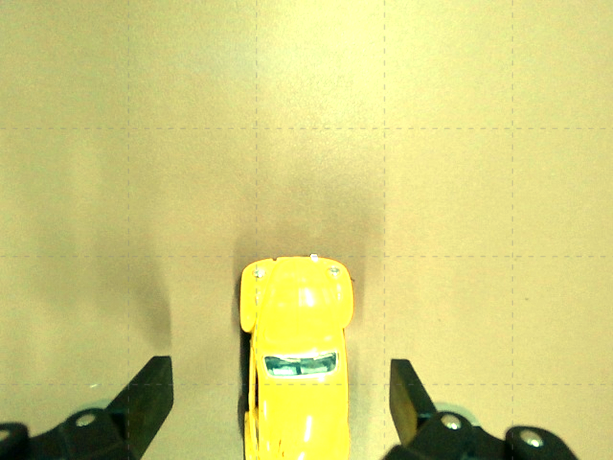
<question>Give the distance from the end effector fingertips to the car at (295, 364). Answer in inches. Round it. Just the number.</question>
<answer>1</answer>
